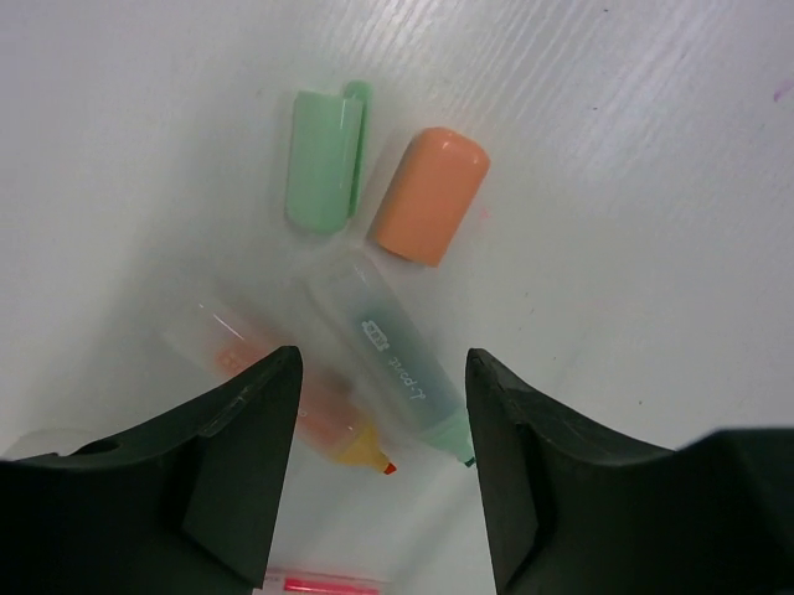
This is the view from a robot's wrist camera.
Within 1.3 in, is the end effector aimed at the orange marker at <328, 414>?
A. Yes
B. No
B
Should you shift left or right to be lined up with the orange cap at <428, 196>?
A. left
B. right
B
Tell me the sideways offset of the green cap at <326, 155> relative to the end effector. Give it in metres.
left: 0.016 m
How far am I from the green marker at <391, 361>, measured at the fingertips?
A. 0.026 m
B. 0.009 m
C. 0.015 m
A
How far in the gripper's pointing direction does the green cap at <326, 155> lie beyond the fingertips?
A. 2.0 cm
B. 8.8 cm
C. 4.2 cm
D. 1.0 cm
C
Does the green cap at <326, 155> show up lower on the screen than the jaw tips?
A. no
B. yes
A
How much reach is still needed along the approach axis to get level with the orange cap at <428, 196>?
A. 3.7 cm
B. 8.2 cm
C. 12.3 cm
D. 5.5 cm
A
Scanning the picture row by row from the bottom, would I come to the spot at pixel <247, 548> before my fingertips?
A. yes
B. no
A
